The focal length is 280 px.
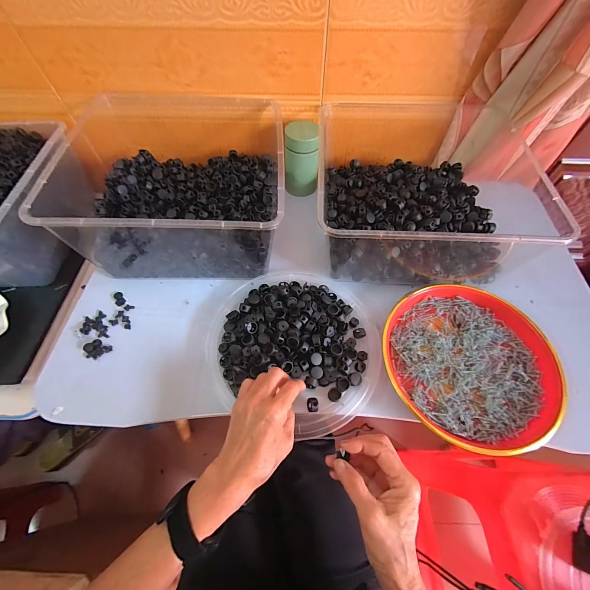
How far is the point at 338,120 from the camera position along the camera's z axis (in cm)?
49.8

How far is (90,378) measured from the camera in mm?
363

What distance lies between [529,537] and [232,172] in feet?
2.708

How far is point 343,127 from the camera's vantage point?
19.96 inches

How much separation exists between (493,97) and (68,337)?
2.418 feet

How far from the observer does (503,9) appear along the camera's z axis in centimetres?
36.4

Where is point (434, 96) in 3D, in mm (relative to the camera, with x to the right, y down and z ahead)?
(232, -331, 461)

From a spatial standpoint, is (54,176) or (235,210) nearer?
(235,210)

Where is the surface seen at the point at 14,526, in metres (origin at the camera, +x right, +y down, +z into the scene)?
(-0.756, 0.625, 0.747)

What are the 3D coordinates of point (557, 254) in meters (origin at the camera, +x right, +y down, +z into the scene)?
(0.430, -0.066, 0.454)

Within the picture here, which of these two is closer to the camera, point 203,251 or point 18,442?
point 203,251

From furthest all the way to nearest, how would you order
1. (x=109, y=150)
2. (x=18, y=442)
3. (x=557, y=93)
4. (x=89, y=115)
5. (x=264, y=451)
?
(x=18, y=442) → (x=109, y=150) → (x=89, y=115) → (x=557, y=93) → (x=264, y=451)

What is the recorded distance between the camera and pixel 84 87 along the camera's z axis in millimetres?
462

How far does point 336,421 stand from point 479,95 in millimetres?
538

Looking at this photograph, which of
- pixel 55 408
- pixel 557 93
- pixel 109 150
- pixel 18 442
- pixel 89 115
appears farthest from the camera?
pixel 18 442

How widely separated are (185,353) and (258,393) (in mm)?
145

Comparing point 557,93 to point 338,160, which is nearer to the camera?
point 557,93

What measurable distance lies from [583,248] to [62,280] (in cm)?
154.6

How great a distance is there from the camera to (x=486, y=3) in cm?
36.2

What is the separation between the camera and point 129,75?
445 millimetres

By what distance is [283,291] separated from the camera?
414 millimetres

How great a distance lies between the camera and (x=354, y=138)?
524mm

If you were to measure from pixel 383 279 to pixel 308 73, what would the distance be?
1.132ft
